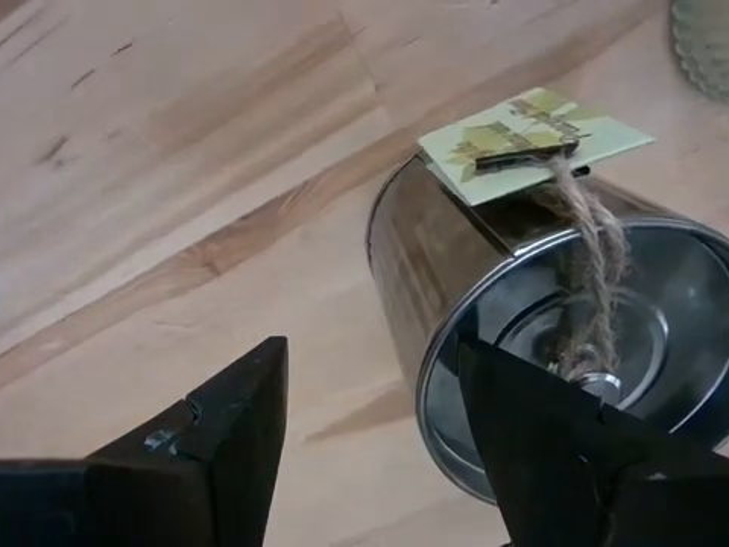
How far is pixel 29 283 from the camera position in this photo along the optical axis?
0.18m

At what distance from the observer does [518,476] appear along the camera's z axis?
79 mm

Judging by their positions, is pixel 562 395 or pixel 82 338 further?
pixel 82 338

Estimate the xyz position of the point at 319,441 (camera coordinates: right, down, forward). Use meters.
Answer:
(-0.021, 0.079, 0.230)

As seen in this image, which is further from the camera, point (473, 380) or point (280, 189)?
point (280, 189)

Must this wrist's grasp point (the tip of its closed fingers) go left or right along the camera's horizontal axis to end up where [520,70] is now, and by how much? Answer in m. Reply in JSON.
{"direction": "right", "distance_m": 0.047}

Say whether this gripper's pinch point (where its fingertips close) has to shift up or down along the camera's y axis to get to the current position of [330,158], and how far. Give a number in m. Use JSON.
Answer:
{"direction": "up", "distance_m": 0.059}

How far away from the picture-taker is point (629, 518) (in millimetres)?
56

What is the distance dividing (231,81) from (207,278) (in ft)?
0.24

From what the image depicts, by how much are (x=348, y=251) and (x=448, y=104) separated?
0.06 metres

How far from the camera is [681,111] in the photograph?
17.1 centimetres

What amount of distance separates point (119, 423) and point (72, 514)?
20.7 cm

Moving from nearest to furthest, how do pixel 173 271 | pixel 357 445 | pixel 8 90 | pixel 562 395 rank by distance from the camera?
pixel 562 395
pixel 8 90
pixel 173 271
pixel 357 445

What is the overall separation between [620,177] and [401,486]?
0.572ft

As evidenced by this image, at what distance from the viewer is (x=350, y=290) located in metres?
0.19

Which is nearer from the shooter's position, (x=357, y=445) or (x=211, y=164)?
(x=211, y=164)

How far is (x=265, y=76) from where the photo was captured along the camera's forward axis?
0.498 feet

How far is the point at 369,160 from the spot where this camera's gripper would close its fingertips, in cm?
8.3

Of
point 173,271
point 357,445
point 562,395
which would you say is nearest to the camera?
point 562,395

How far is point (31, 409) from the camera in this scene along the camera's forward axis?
205 millimetres

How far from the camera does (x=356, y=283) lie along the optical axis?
190 mm

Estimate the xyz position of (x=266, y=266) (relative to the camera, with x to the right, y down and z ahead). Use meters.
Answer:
(-0.037, -0.003, 0.183)

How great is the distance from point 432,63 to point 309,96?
0.130ft

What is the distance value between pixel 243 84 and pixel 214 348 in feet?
0.34

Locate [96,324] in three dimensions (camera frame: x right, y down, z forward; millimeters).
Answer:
(-107, 20, 188)

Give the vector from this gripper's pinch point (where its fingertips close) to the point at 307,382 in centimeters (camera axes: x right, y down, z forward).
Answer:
(-2.7, 2.7, 10.2)

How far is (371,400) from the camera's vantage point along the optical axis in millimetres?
221
